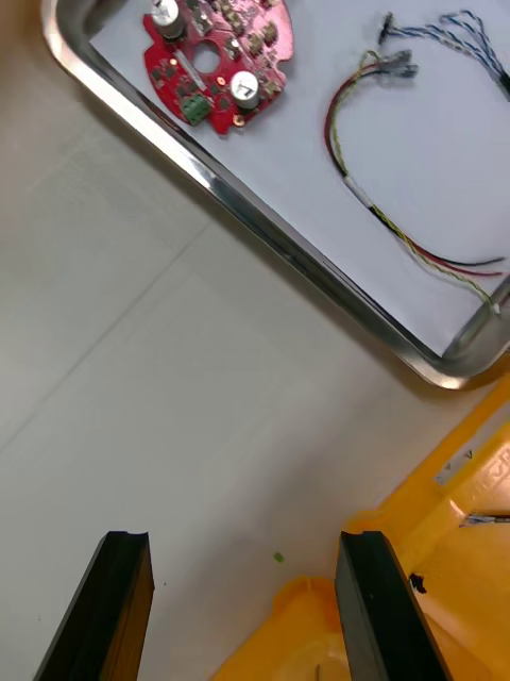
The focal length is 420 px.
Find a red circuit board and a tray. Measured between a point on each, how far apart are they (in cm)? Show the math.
Red circuit board: pixel (169, 67), depth ≈ 25.6 cm
Tray: pixel (477, 338), depth ≈ 27.2 cm
Gap across the image ≈ 25.9 cm
Depth gap = 27.2 − 25.6 = 1.6 cm
Total distance = √(gap across the image² + depth gap²) = √(25.9² + 1.6²) = 25.9 cm
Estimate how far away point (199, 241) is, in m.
0.27
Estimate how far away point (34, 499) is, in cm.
28.0
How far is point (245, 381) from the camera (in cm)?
27.9
